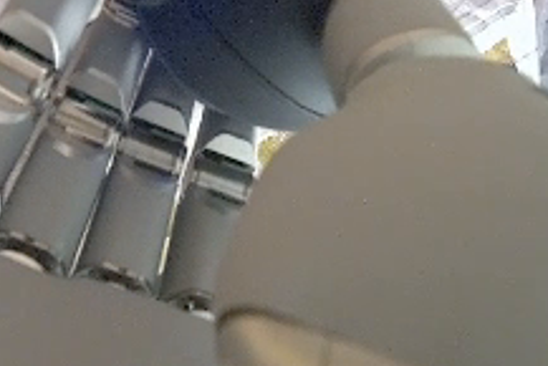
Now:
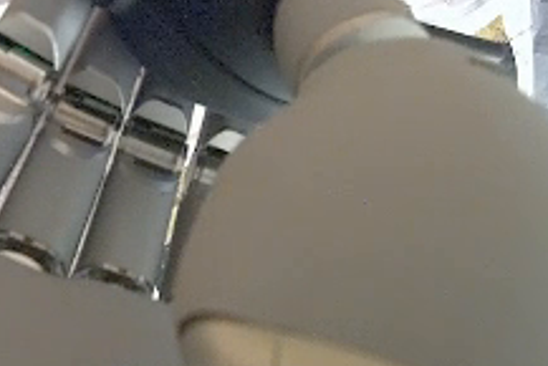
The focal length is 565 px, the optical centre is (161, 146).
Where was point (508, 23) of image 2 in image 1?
[513, 46]
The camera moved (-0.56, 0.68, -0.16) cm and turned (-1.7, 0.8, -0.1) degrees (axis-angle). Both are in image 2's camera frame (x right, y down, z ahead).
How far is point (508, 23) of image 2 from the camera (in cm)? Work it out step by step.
In image 1: (513, 46)
Lens distortion: small, but non-square pixels can throw off triangulation
Depth ≈ 85.6 cm
